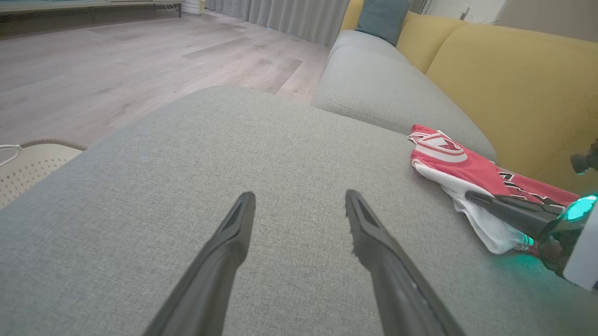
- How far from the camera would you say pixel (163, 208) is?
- 202 millimetres
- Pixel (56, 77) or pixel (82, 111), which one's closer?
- Pixel (82, 111)
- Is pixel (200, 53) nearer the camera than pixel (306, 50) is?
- Yes
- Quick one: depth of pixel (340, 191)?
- 262 millimetres
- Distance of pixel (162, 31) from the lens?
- 1923 millimetres
